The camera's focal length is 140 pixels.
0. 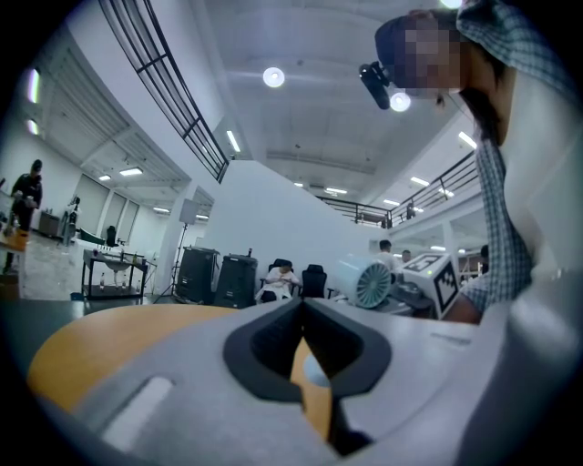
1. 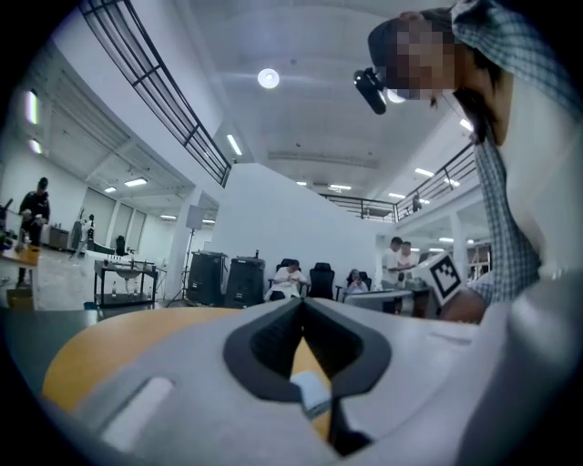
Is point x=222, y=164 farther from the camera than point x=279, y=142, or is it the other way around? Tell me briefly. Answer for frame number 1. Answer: Point x=279, y=142, I'd say.
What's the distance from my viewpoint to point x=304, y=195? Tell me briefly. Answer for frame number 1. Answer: Approximately 293 centimetres.
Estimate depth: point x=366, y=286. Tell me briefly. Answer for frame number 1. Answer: 224 centimetres.
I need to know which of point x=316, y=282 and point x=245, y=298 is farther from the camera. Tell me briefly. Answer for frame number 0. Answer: Point x=316, y=282 is further.
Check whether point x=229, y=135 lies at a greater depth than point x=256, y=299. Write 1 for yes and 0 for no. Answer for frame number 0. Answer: 1
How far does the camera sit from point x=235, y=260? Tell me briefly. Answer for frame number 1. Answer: About 200 centimetres.
